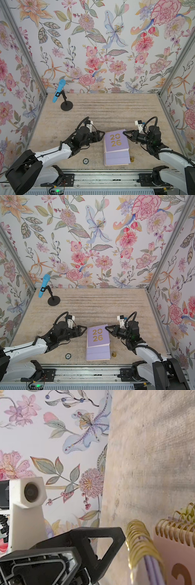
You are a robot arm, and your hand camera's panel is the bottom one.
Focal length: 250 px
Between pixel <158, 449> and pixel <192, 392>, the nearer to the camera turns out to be pixel <192, 392>.
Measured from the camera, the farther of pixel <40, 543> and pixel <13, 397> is pixel <13, 397>.
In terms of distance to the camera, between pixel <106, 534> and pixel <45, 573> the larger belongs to pixel <106, 534>.
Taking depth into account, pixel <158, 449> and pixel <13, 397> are 571 mm apart.
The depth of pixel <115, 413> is 726 mm.
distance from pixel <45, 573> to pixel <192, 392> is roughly 263 mm
